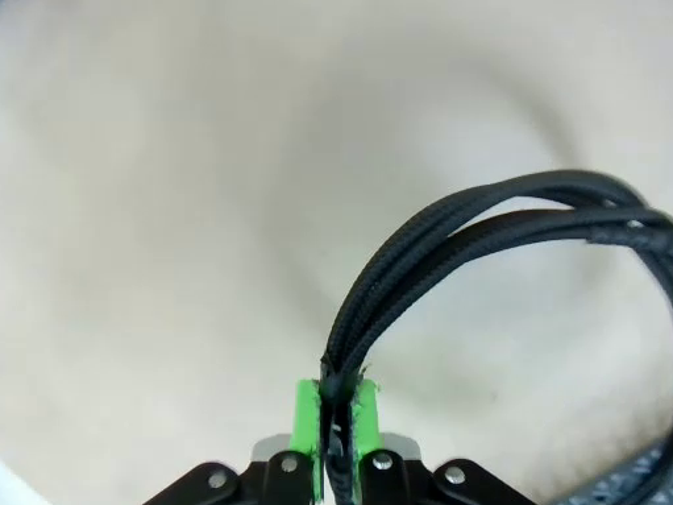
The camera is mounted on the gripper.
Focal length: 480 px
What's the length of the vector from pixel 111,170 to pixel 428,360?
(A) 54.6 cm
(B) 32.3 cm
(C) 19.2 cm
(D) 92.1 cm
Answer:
(C) 19.2 cm
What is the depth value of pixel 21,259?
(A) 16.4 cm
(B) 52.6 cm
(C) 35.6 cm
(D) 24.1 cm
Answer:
(D) 24.1 cm
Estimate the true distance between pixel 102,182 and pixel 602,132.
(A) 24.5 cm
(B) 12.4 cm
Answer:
(A) 24.5 cm
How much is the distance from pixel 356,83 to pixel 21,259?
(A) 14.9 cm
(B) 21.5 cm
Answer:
(B) 21.5 cm
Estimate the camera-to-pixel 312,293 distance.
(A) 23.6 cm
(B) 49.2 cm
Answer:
(A) 23.6 cm
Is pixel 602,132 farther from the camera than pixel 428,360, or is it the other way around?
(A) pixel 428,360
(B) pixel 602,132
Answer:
(A) pixel 428,360
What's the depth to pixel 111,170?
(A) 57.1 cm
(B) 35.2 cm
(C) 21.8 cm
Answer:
(C) 21.8 cm
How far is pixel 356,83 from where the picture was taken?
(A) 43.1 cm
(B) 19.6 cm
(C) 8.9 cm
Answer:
(B) 19.6 cm
